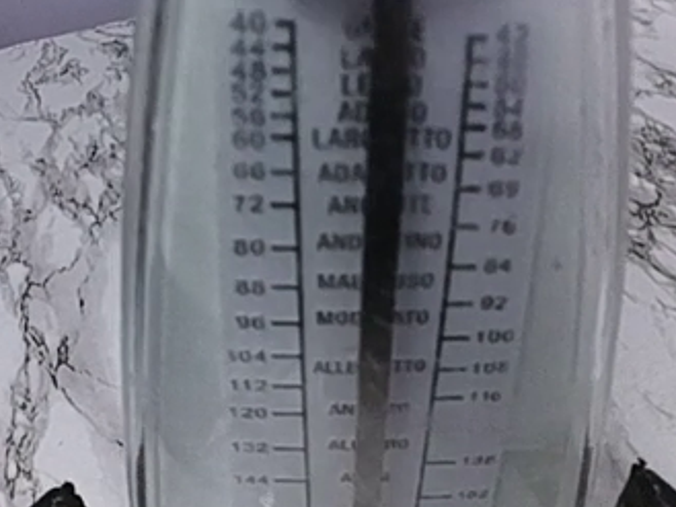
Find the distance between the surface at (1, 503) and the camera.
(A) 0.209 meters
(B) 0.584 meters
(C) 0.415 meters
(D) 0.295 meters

(A)

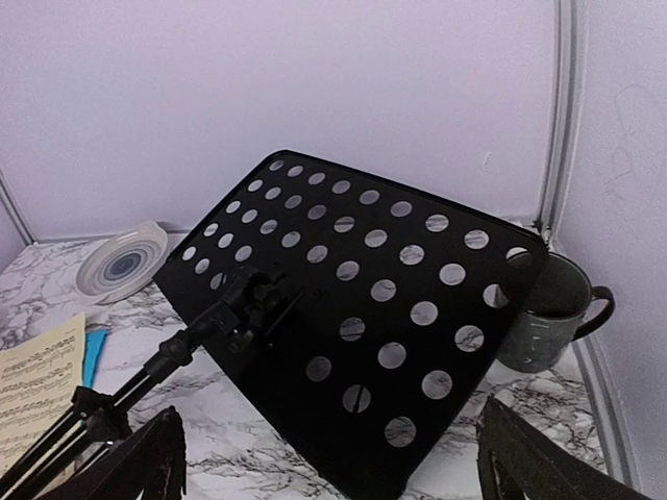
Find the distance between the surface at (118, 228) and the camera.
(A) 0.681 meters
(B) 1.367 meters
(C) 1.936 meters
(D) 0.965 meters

(A)

